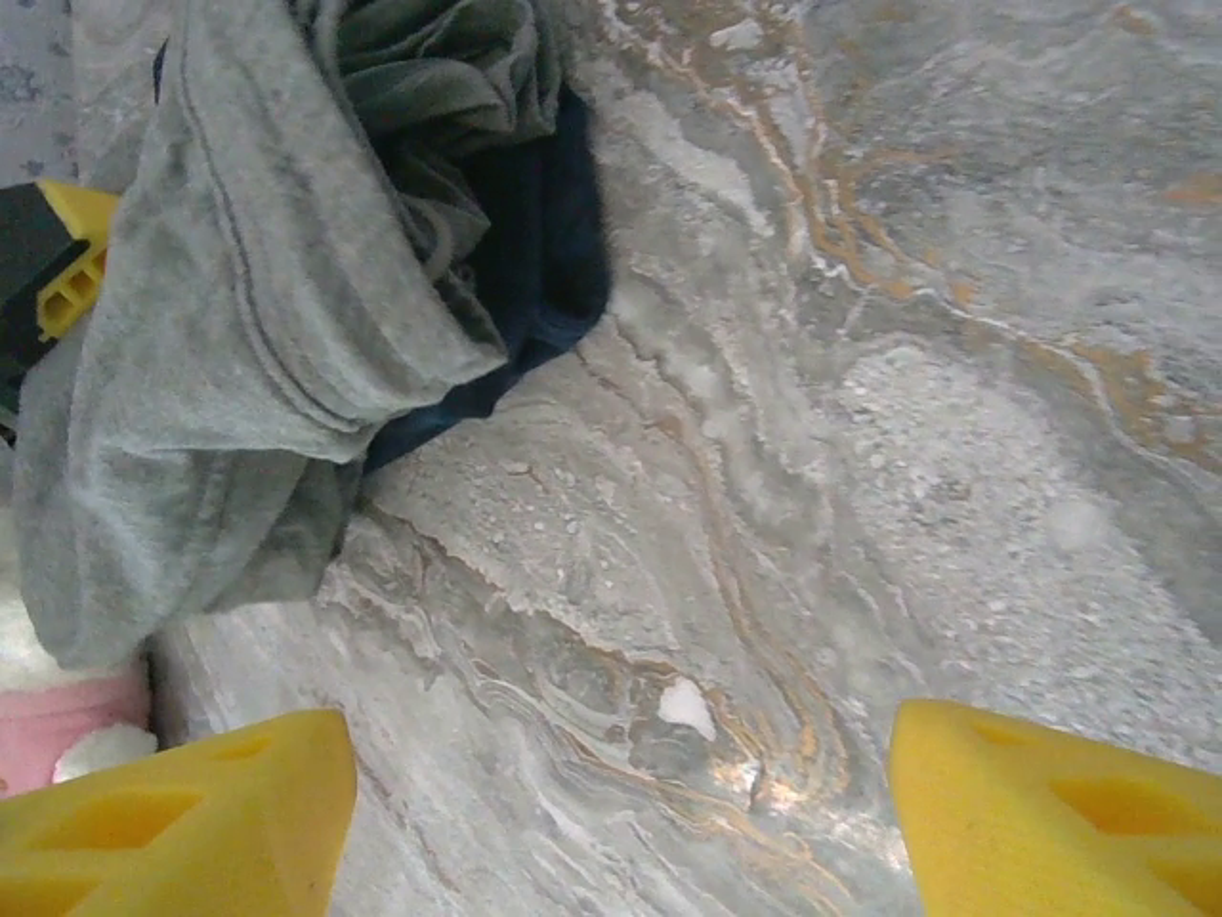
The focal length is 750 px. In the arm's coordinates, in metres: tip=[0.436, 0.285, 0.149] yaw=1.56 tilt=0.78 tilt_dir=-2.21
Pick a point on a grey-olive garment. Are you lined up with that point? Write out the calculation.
Grey-olive garment: pixel (210, 344)
Where the gripper would land if it went straight down: (924, 583)
Offset right in the picture ≈ -0.148 m
Offset up in the picture ≈ 0.066 m
Picture right, in the arm's axes = (cos(yaw), sin(yaw)) = (cos(1.56), sin(1.56)) = (0.011, 1.000)
Picture up, in the arm's axes = (-sin(yaw), cos(yaw)) = (-1.000, 0.011)
Move = offset right × picture right + offset up × picture up = -0.148 × (0.011, 1.000) + 0.066 × (-1.000, 0.011) = (-0.068, -0.147) m
Target = tip + move = (0.436, 0.285) + (-0.068, -0.147) = (0.368, 0.138) m
Distance to move = √((-0.068)² + (-0.147)²) = 0.162 m
Lined up (within 0.02 m)? 0.162 ≥ 0.02, so no
